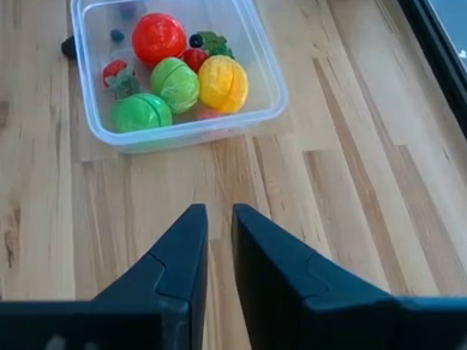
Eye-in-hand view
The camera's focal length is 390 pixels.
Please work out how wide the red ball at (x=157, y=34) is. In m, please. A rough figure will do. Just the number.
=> 0.05
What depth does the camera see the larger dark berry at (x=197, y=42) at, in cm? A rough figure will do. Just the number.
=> 40
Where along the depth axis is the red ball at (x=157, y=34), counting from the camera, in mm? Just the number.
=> 383
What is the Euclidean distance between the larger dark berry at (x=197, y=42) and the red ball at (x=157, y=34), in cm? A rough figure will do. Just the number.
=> 4
